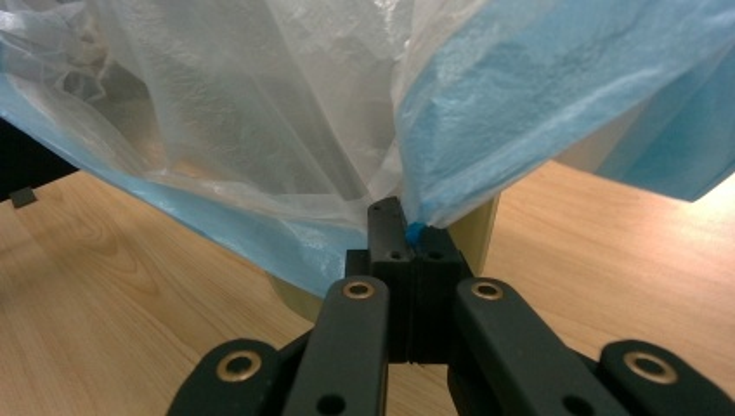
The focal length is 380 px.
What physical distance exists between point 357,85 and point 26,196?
486mm

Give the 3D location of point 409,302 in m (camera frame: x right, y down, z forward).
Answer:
(0.009, 0.020, 0.081)

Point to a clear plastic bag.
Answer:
(260, 111)

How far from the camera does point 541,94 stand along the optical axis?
0.079 metres

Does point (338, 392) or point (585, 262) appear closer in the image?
point (338, 392)

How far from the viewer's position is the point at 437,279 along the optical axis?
0.257ft

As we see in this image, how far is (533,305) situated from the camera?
0.751ft

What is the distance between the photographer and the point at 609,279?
23.8 cm

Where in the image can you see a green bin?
(475, 233)

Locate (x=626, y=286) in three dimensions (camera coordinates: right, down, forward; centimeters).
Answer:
(16.1, 4.9, 23.2)

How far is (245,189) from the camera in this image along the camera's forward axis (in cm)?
15.5

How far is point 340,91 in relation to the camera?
0.130 metres

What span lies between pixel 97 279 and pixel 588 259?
36.5 centimetres

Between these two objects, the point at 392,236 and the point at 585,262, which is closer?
the point at 392,236

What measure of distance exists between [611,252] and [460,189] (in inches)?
8.82

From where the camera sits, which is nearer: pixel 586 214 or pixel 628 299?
pixel 628 299

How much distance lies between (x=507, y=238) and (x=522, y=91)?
21.7 cm

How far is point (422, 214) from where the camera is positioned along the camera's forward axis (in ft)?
0.312

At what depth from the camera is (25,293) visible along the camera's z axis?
29.2 centimetres

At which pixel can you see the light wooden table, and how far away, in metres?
(104, 304), 0.272 metres
